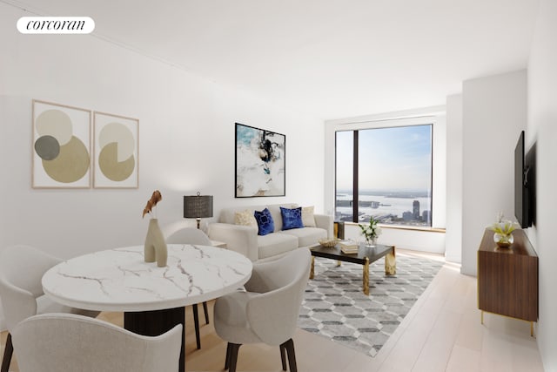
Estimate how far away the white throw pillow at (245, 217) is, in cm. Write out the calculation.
Edges: (234, 219), (255, 219)
True span ≈ 29.7 cm
Span in the image = 255 − 234 = 21 px
Focal length ≈ 310 px
Distance from the camera = focal length × true span / span in the image = 310 × 29.7 / 21 = 438.4 cm
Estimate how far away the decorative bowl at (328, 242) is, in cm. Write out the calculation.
Edges: (319, 243), (338, 242)
True span ≈ 25.3 cm
Span in the image = √((338 − 319)² + (243 − 242)²) = 19 px
Distance from the camera = focal length × true span / span in the image = 310 × 25.3 / 19 = 412.8 cm
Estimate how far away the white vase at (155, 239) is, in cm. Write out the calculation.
Edges: (157, 219), (157, 266)
True span ≈ 25.7 cm
Span in the image = 266 − 219 = 47 px
Distance from the camera = focal length × true span / span in the image = 310 × 25.7 / 47 = 169.5 cm
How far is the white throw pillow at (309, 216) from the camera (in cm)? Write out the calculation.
Edges: (307, 206), (309, 227)
True span ≈ 37.2 cm
Span in the image = √((309 − 307)² + (227 − 206)²) = 21 px
Distance from the camera = focal length × true span / span in the image = 310 × 37.2 / 21 = 549.1 cm
